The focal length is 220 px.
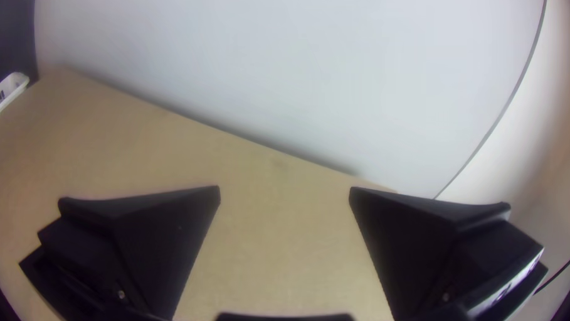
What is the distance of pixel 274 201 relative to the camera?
0.380 meters

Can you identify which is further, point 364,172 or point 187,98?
point 364,172

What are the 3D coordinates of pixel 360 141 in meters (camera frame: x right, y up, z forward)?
(0.206, 0.051, 0.565)

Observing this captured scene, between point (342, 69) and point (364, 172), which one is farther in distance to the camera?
point (364, 172)

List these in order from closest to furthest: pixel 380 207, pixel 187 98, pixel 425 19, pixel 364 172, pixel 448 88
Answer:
pixel 380 207, pixel 425 19, pixel 448 88, pixel 187 98, pixel 364 172

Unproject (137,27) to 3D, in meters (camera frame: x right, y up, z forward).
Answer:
(-0.429, 0.362, 0.417)

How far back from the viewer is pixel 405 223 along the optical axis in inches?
2.54

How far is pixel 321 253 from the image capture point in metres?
0.331

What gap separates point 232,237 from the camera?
0.308 meters

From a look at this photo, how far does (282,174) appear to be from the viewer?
0.432 meters

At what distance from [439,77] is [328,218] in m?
0.431

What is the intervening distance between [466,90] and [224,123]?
69.2 centimetres

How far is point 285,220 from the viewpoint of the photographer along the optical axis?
0.359m

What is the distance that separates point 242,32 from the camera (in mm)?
418

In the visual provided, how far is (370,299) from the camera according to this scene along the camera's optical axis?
0.282 m

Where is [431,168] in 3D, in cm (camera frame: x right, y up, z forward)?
(47.9, -4.0, 58.9)

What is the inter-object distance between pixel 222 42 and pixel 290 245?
0.455m

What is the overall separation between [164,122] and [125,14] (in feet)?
1.283

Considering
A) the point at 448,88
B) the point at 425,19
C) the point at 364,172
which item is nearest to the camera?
the point at 425,19

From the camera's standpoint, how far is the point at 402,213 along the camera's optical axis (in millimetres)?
67

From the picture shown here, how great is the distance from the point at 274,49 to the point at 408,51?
1.020ft

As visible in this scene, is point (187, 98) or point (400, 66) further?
point (187, 98)

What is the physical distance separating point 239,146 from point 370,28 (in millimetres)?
384
